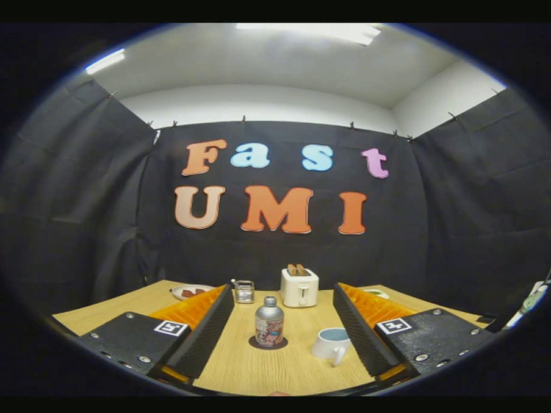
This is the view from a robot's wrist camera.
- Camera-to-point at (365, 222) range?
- roughly 1002mm
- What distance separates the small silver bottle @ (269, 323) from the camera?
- roughly 385mm
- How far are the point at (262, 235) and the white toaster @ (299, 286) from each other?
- roughly 430mm
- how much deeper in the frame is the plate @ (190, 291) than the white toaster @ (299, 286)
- roughly 112mm
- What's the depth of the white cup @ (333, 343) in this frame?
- roughly 305mm
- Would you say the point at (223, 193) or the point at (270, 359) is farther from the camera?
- the point at (223, 193)
